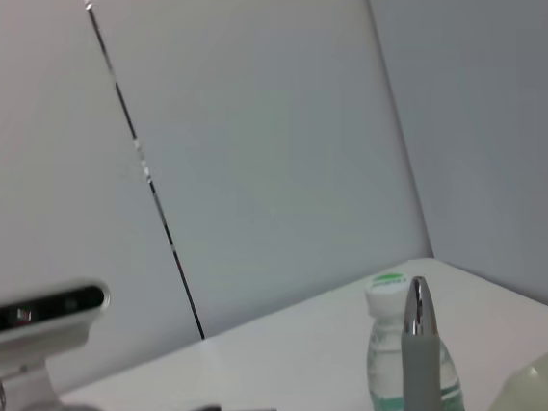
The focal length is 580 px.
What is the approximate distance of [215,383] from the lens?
67.2cm

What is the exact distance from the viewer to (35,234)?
740mm

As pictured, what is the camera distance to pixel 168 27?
0.741 m

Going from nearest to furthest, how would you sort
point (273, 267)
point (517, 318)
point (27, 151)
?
point (517, 318) < point (27, 151) < point (273, 267)

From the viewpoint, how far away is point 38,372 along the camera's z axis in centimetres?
35.1

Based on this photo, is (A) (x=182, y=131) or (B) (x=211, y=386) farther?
(A) (x=182, y=131)

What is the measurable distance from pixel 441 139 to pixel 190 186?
1.098ft

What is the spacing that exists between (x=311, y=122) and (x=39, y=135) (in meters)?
0.353

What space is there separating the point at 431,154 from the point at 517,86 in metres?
0.199

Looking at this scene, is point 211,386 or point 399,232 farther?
point 399,232

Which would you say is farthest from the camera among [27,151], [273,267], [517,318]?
[273,267]

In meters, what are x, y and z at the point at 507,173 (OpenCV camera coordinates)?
(0.258, -0.035, 0.649)

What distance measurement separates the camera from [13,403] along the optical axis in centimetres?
34.1

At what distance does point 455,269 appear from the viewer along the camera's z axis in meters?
0.802

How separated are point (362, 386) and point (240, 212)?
31.1cm

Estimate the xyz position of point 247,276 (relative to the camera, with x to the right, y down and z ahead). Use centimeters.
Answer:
(-3.7, 10.2, 83.1)

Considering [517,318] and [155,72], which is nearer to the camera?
[517,318]

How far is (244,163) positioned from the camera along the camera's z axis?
79.8cm

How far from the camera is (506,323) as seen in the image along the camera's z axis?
2.084 ft

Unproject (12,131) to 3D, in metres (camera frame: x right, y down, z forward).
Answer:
(-0.321, -0.091, 0.723)

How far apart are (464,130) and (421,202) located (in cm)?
17.5

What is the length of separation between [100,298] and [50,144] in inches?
17.38

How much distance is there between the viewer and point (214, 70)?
0.764m
